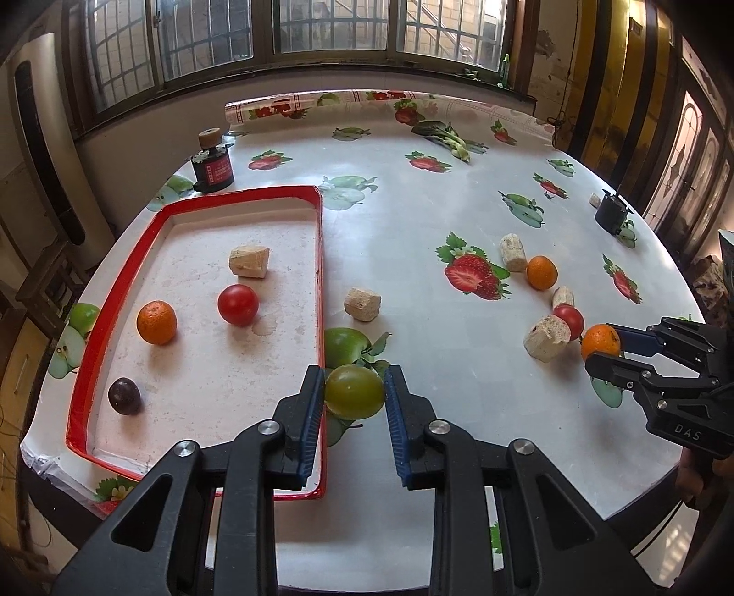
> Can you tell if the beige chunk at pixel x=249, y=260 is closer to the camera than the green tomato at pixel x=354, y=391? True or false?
False.
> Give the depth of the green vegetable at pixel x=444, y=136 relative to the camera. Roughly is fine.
48 centimetres.
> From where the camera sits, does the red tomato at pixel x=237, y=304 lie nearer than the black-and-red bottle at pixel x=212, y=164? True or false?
True.
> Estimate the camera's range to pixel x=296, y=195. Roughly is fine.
30 centimetres.
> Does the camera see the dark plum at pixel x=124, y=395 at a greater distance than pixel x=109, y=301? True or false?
False.
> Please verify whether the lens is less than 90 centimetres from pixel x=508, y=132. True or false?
True.
